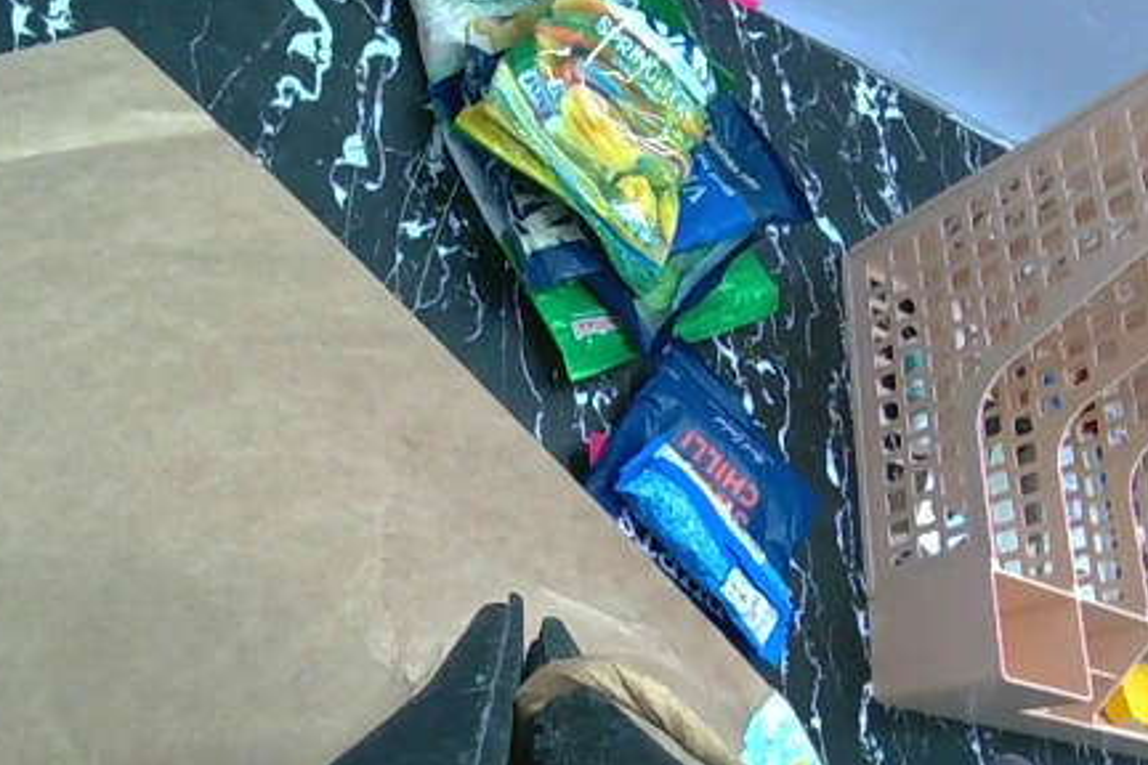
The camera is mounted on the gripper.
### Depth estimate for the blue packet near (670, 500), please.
20.7 in

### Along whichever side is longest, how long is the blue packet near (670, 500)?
4.9 in

